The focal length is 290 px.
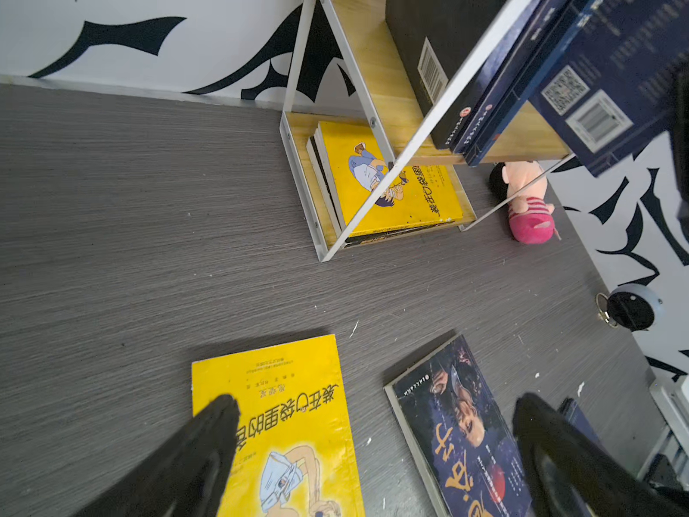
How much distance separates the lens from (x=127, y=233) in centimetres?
32.2

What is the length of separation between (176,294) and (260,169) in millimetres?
182

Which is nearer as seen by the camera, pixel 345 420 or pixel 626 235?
pixel 345 420

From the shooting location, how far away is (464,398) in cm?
38.1

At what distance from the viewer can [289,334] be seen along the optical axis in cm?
34.5

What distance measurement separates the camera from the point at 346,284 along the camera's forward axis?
39.3cm

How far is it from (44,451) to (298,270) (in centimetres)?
24.3

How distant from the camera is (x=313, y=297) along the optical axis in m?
0.370

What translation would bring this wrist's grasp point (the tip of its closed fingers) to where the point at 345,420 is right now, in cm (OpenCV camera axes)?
(-0.6, 11.7, 22.6)

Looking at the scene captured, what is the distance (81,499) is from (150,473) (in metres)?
0.270

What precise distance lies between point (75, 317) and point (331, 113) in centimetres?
45.1

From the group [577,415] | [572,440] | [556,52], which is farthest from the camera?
[577,415]

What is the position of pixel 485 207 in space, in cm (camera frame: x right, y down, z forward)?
(29.6, -9.9, 57.0)

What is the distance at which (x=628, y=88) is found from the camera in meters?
0.188

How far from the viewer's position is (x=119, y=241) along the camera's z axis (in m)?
0.317

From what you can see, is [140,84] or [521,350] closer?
[140,84]

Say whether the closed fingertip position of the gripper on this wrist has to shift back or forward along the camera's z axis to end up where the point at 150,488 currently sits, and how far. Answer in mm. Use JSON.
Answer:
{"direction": "back", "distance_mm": 29}

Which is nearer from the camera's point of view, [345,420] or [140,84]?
[345,420]

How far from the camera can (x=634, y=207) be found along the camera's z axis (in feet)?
2.035

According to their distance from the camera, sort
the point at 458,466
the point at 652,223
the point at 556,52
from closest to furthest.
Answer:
the point at 556,52, the point at 458,466, the point at 652,223

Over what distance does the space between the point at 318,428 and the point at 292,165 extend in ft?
1.024

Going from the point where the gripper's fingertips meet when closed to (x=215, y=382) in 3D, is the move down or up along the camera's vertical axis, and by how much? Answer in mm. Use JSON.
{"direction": "down", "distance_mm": 59}

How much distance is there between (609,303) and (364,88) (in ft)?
2.308

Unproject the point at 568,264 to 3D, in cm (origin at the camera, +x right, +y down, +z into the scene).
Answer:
(51.9, 1.3, 61.8)

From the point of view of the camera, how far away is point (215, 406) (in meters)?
0.090

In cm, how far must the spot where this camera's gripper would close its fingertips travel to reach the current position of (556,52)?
20.0

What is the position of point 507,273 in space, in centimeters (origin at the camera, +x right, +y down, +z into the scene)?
(31.3, 2.6, 52.4)
